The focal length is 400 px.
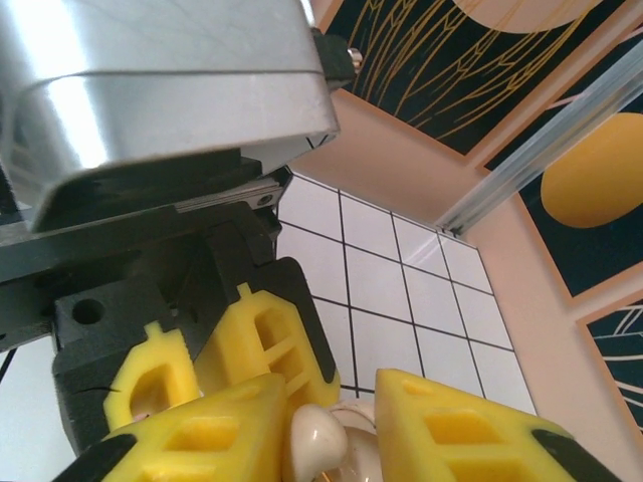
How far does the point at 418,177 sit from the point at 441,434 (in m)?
0.67

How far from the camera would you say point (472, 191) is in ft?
2.38

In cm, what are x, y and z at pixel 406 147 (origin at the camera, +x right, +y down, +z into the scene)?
(14.0, -16.1, 65.1)

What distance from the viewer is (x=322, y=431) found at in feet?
0.27

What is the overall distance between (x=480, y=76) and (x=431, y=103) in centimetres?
7.5

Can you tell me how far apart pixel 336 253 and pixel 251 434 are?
46.1 cm

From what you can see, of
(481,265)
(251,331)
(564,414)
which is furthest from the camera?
(481,265)

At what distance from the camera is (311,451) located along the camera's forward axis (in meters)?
0.08

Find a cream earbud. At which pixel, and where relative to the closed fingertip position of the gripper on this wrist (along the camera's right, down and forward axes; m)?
[319,442], offset (-0.002, 0.006, -0.013)

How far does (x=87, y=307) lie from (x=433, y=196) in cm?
70.9

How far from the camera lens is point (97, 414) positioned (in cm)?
7.4

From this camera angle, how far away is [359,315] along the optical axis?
47.9 centimetres

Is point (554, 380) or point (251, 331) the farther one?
point (554, 380)

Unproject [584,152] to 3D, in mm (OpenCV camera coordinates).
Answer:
(402, -142, 600)

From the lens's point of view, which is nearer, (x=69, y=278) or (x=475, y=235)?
(x=69, y=278)

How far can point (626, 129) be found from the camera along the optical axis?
0.56 metres

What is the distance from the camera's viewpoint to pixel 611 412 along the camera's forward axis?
1.539ft

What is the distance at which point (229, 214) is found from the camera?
0.11m
